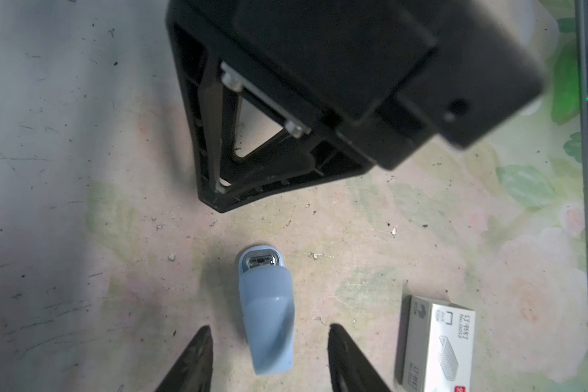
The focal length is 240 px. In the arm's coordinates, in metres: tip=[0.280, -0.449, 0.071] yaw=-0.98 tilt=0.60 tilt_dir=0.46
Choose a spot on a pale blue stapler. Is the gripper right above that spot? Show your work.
Pale blue stapler: at (268, 315)
Going straight down, the gripper lands at: (266, 332)
Error right in the image ≈ 0.001 m
Error up in the image ≈ 0.005 m
Image right, in the arm's axes = (cos(yaw), sin(yaw)) = (cos(-0.98), sin(-0.98)) = (0.557, -0.830)
Image up, in the arm's axes = (-sin(yaw), cos(yaw)) = (0.830, 0.557)
Move = error right × image right + error up × image up = 0.001 × (0.557, -0.830) + 0.005 × (0.830, 0.557) = (0.005, 0.002) m
New position = tip + move = (0.280, -0.449) + (0.005, 0.002) = (0.285, -0.447) m
Distance to move = √(0.005² + 0.002²) = 0.005 m
Lined up (within 0.02 m)? 0.005 < 0.02, so yes
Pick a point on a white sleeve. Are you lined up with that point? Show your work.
White sleeve: at (433, 345)
Going straight down, the gripper lands at: (266, 332)
Error right in the image ≈ 0.104 m
Error up in the image ≈ -0.026 m
Image right, in the arm's axes = (cos(yaw), sin(yaw)) = (cos(-0.98), sin(-0.98)) = (0.557, -0.830)
Image up, in the arm's axes = (-sin(yaw), cos(yaw)) = (0.830, 0.557)
Move = error right × image right + error up × image up = 0.104 × (0.557, -0.830) + (-0.026) × (0.830, 0.557) = (0.036, -0.101) m
New position = tip + move = (0.280, -0.449) + (0.036, -0.101) = (0.316, -0.550) m
Distance to move = √(0.036² + (-0.101)²) = 0.107 m
Lined up (within 0.02 m)? 0.107 ≥ 0.02, so no
